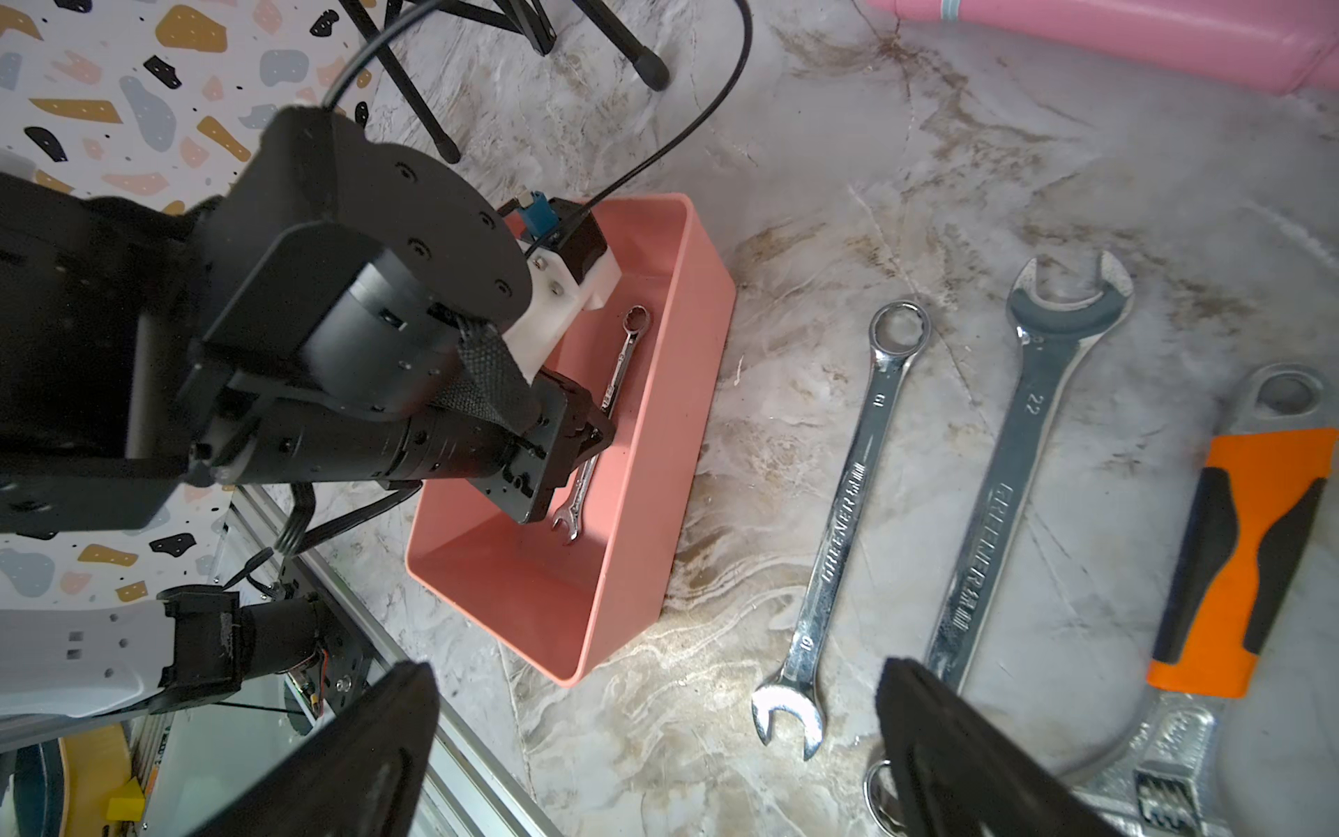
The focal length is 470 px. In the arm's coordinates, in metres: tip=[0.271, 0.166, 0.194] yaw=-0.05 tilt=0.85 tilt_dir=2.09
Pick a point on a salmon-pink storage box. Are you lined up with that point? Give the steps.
Salmon-pink storage box: pixel (518, 600)
Spot straight below the gripper: (843, 593)
Error right in the image ≈ -0.193 m
Error up in the image ≈ -0.014 m
Image right, in the arm's axes = (cos(yaw), sin(yaw)) = (cos(-0.05), sin(-0.05)) = (0.999, -0.050)
Image up, in the arm's axes = (-sin(yaw), cos(yaw)) = (0.050, 0.999)
Move = error right * image right + error up * image up = -0.193 * (0.999, -0.050) + (-0.014) * (0.050, 0.999) = (-0.194, -0.004) m
New position = tip + move = (0.271, 0.166) + (-0.194, -0.004) = (0.077, 0.162) m
Length of the move = sqrt((-0.194)^2 + (-0.004)^2) = 0.194 m
Lined up (within 0.02 m)? 0.194 >= 0.02, so no
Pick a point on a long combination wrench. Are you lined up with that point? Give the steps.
Long combination wrench: pixel (1057, 329)
Spot straight below the gripper: (843, 593)
Error right in the image ≈ 0.101 m
Error up in the image ≈ 0.113 m
Image right, in the arm's axes = (cos(yaw), sin(yaw)) = (cos(-0.05), sin(-0.05)) = (0.999, -0.050)
Image up, in the arm's axes = (-sin(yaw), cos(yaw)) = (0.050, 0.999)
Move = error right * image right + error up * image up = 0.101 * (0.999, -0.050) + 0.113 * (0.050, 0.999) = (0.107, 0.108) m
New position = tip + move = (0.271, 0.166) + (0.107, 0.108) = (0.378, 0.274) m
Length of the move = sqrt(0.107^2 + 0.108^2) = 0.152 m
Lined up (within 0.02 m)? 0.152 >= 0.02, so no
